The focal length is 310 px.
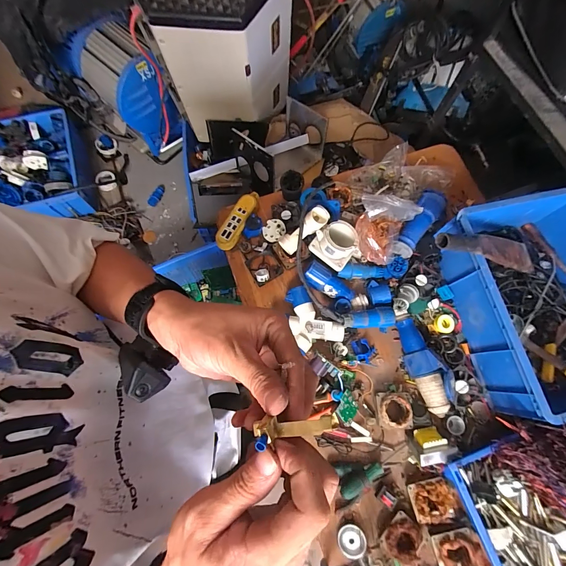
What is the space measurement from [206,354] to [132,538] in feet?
0.581

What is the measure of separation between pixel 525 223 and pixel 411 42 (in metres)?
1.059

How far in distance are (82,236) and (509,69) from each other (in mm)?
1168

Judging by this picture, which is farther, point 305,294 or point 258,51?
point 258,51

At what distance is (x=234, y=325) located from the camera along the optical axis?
22.6 cm

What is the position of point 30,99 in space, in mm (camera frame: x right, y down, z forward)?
(-1430, -1035, 1740)

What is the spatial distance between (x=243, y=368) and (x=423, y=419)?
27.07 inches

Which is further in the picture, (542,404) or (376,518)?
(376,518)

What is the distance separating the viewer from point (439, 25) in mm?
1253

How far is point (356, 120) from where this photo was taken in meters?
1.347

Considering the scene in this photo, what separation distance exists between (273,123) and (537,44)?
2.817 ft

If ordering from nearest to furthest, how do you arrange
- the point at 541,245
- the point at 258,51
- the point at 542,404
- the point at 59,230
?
1. the point at 59,230
2. the point at 542,404
3. the point at 541,245
4. the point at 258,51

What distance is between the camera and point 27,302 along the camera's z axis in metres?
0.271

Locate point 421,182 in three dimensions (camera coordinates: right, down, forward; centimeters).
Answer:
(43.6, -31.6, 96.6)

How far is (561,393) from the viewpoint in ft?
2.527

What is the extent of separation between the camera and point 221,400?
0.523m

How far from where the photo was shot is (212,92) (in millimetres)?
1106

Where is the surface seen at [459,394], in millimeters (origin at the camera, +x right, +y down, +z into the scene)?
(423, 267, 738)

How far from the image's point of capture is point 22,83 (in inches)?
67.11

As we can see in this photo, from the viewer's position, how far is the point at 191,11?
2.772 ft

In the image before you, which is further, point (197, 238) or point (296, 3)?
point (197, 238)

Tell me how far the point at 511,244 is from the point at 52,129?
2021 millimetres

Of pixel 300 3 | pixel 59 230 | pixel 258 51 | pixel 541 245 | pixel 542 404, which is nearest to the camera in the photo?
pixel 59 230
